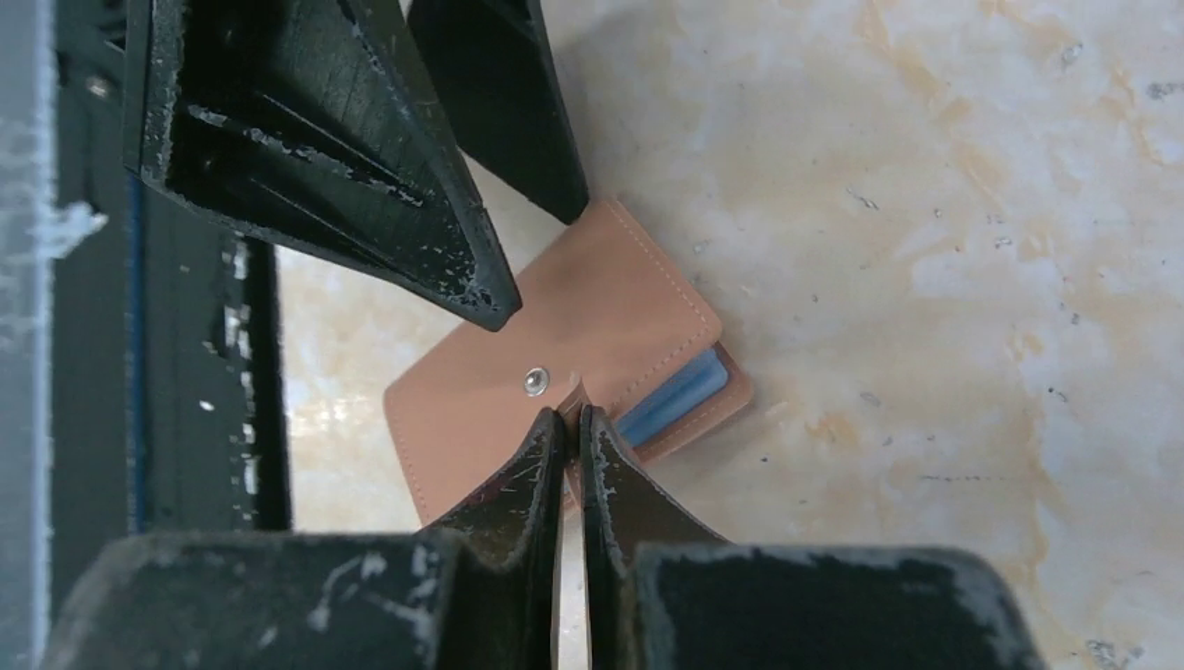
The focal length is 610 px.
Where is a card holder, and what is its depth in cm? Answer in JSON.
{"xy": [615, 327], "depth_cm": 17.2}
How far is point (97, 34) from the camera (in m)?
0.30
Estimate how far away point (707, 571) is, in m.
0.03
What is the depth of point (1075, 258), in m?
0.17
